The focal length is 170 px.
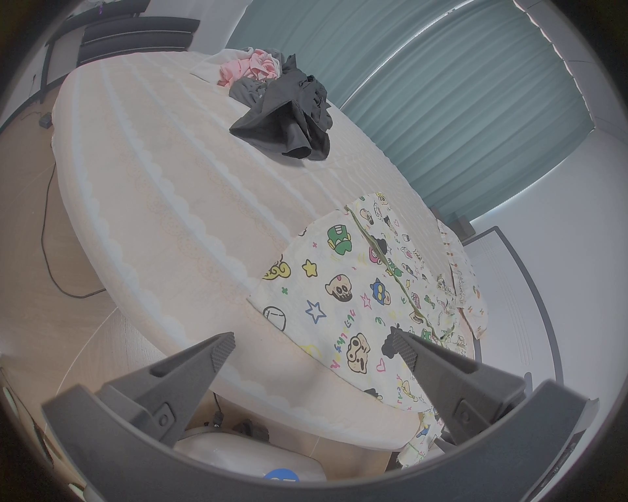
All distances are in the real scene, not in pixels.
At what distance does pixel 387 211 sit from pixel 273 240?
0.388 meters

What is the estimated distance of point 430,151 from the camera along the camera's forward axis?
3.782 ft

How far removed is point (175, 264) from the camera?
118 mm

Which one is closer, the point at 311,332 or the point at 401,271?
the point at 311,332

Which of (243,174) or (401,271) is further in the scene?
(401,271)

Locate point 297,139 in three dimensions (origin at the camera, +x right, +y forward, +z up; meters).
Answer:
(-0.026, 0.254, 0.189)

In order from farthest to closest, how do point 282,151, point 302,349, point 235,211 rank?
point 282,151
point 235,211
point 302,349

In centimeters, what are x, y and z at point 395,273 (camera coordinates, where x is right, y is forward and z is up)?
(16.4, 31.4, -4.4)

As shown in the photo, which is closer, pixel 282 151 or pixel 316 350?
pixel 316 350

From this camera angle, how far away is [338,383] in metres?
0.153

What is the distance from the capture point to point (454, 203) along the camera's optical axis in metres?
1.340

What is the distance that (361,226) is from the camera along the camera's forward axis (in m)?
0.315

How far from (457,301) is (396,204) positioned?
50.9 cm

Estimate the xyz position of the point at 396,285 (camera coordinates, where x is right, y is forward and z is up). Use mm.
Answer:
(161, 301, -66)

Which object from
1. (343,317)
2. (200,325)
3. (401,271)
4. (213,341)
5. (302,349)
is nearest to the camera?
(213,341)

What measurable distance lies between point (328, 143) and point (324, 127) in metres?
0.187

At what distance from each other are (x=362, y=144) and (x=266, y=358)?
946 millimetres

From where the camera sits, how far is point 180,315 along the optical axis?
0.106 m

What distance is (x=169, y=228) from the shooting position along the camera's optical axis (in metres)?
0.124

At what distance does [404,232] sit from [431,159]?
1306mm

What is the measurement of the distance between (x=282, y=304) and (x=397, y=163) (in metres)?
1.663

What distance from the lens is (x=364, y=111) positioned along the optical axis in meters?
1.169

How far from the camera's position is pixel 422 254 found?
525mm
